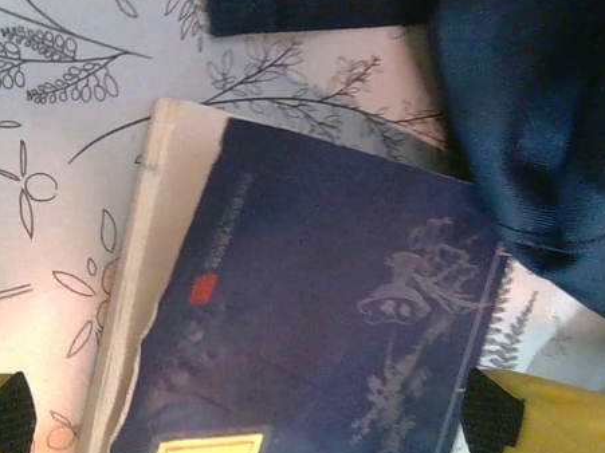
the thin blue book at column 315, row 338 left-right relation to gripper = Right
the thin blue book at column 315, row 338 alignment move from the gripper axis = Right 0.019 metres, down 0.020 metres
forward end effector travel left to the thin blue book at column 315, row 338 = 0.040 metres
